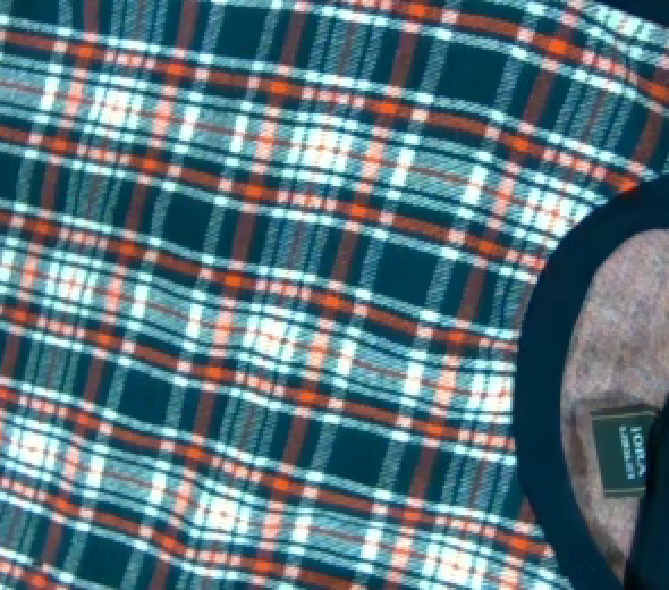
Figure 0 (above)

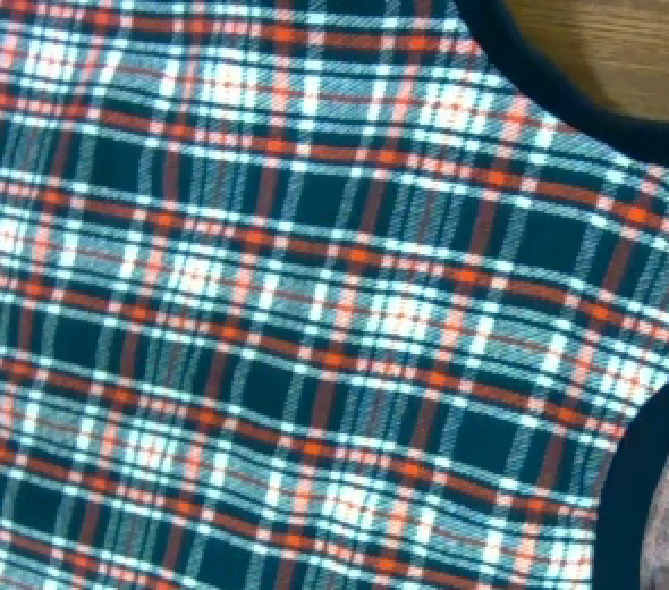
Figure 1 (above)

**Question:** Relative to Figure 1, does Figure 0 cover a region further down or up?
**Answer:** Down

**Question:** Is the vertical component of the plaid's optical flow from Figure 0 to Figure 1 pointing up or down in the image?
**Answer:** Down

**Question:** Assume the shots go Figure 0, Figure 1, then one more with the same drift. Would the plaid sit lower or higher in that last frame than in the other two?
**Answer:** Lower

